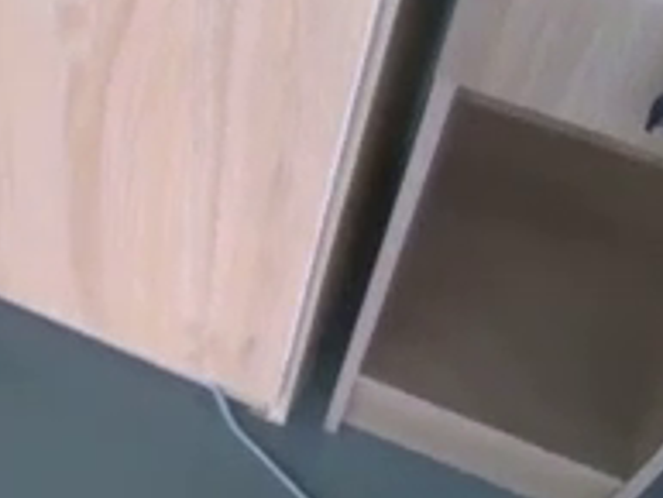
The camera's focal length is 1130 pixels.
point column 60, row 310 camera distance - 1034 millimetres.
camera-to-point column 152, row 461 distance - 1089 millimetres.
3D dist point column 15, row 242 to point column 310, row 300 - 274 millimetres.
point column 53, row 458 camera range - 1073 millimetres.
